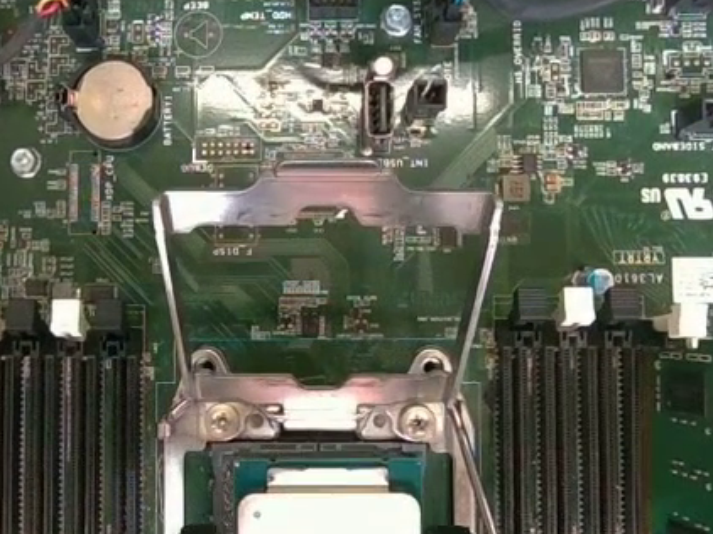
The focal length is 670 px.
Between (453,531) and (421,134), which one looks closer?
(453,531)

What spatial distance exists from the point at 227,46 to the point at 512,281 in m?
0.093

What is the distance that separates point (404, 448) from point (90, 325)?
3.10 inches

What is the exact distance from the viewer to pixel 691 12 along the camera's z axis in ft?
0.591

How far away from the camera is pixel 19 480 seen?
0.508ft

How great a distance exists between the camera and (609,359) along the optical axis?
16.6cm

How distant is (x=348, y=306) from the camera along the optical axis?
0.167 m

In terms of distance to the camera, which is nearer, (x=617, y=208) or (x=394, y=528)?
(x=394, y=528)

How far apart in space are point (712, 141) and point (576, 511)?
98mm

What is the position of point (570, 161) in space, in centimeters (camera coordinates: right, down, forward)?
(5.3, -2.6, 17.5)

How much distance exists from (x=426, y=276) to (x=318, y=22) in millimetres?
70

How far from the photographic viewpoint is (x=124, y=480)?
0.516 feet

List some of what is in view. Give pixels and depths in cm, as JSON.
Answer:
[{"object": "cpu cover", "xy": [330, 200], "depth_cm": 16.8}]

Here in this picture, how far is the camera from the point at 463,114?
17.4cm

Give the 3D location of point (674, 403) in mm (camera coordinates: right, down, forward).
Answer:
(70, 30, 155)

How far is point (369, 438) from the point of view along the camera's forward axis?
16.0 centimetres

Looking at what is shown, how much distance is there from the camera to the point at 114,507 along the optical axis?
0.514 ft
